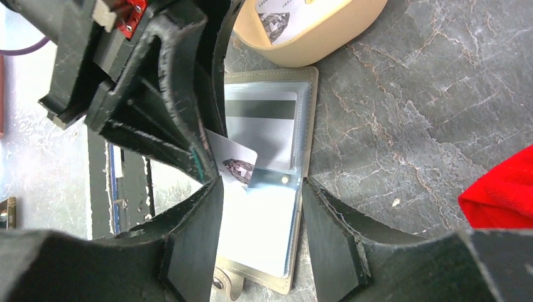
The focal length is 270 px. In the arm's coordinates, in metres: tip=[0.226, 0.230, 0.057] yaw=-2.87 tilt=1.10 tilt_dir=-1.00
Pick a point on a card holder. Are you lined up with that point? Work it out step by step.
Card holder: at (271, 95)
Where the gripper would land if lowered straight down: (291, 183)
Error right in the picture: about -0.013 m
Error up in the picture: about 0.062 m
Picture right, in the arm's axes = (cos(yaw), sin(yaw)) = (cos(-2.87), sin(-2.87)) = (-0.963, -0.268)
Picture up, in the arm's axes = (-sin(yaw), cos(yaw)) = (0.268, -0.963)
Move = error right * picture right + error up * picture up = -0.013 * (-0.963, -0.268) + 0.062 * (0.268, -0.963) = (0.029, -0.056) m
Target = tip + move = (0.226, 0.230) + (0.029, -0.056) = (0.255, 0.174) m
Length of the move = sqrt(0.029^2 + (-0.056)^2) = 0.063 m
Lined up (within 0.02 m)? 0.063 >= 0.02, so no
